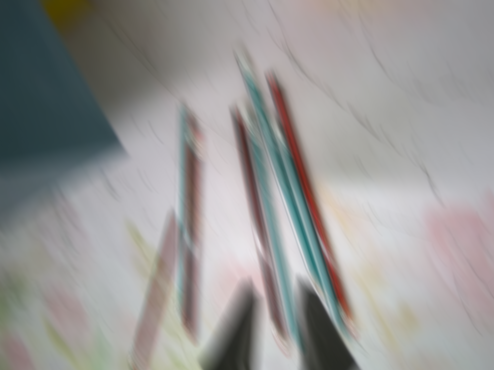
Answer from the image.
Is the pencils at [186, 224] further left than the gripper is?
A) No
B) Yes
B
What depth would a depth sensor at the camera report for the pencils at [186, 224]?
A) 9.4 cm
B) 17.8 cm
B
